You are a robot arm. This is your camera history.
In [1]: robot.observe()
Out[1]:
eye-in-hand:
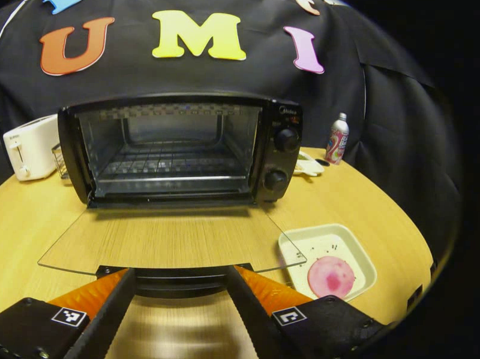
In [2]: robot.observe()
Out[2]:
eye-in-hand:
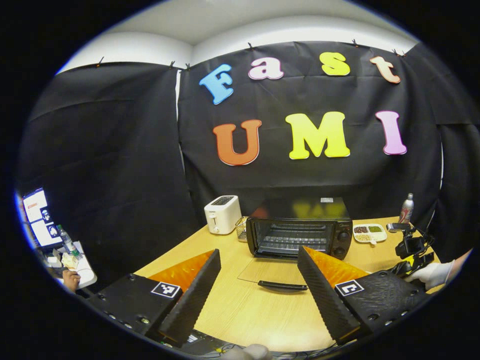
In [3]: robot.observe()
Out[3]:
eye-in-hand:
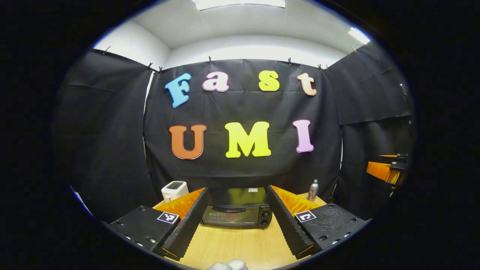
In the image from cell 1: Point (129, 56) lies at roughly 0.45 metres from the camera.
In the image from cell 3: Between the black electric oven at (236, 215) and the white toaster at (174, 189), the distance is 0.43 metres.
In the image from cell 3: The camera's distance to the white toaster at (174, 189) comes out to 0.59 metres.
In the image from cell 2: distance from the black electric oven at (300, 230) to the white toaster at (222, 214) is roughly 0.36 metres
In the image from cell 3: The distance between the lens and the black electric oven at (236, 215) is 0.41 metres.
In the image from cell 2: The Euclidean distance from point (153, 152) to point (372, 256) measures 1.23 metres.
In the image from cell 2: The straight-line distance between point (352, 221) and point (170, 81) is 1.38 metres.
